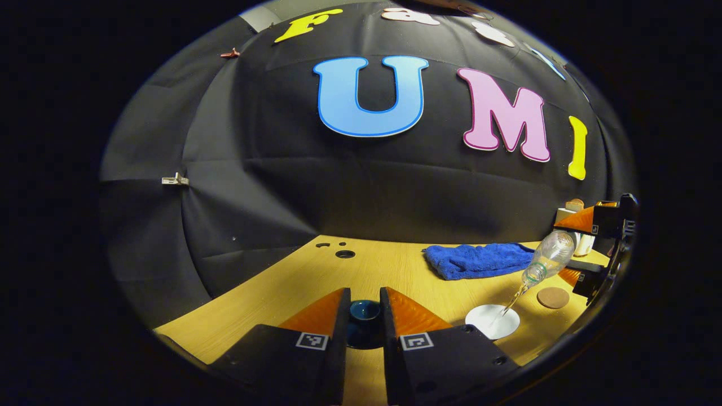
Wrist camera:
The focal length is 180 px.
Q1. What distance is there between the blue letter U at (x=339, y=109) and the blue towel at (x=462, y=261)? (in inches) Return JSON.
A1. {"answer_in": 20.6}

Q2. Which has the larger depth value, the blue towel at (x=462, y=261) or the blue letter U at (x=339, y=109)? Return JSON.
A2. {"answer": "blue letter U"}

